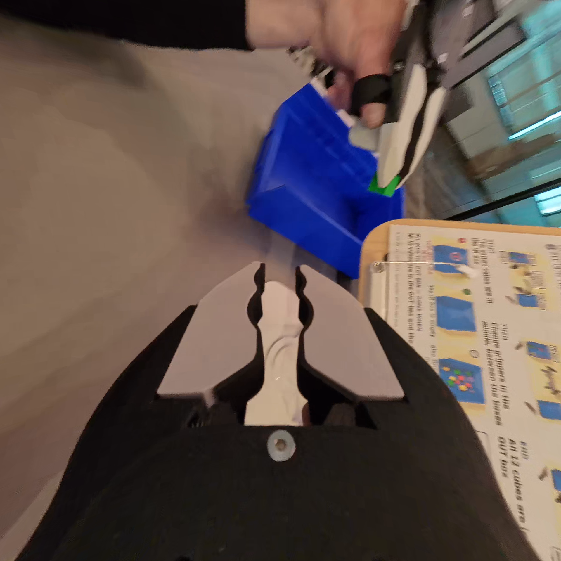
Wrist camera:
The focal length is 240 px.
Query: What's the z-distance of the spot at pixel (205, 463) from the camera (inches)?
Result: About 1.9 in.
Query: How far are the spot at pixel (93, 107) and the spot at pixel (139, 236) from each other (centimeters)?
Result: Around 15.3 cm, point to point.
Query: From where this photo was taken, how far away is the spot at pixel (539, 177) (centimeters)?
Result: Around 431.5 cm.
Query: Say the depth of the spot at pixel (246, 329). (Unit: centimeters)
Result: Close to 8.4 cm.
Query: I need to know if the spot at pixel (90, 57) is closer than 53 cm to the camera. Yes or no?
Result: yes
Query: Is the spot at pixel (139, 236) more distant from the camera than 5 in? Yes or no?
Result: yes
